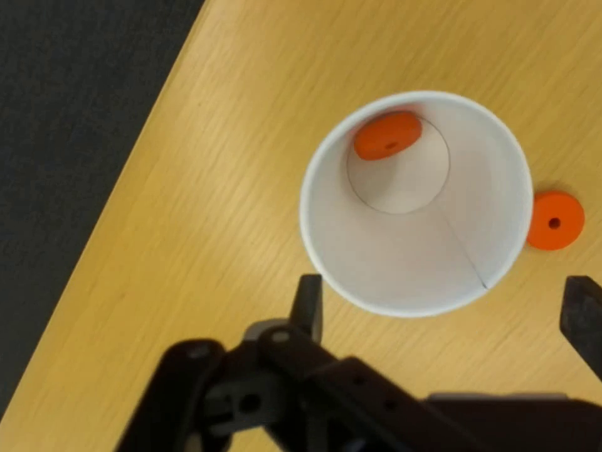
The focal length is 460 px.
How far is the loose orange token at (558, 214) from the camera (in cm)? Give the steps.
Actual size ≈ 3.6 cm
Endpoints: (552, 250), (562, 191)
Size in the image = √((562 − 552)² + (250 − 191)²) = 60 px
Distance = focal length × actual size / size in the image = 460 × 3.6 / 60 = 27.6 cm
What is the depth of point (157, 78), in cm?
123.5
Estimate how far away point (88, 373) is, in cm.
33.0
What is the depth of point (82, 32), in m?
1.196
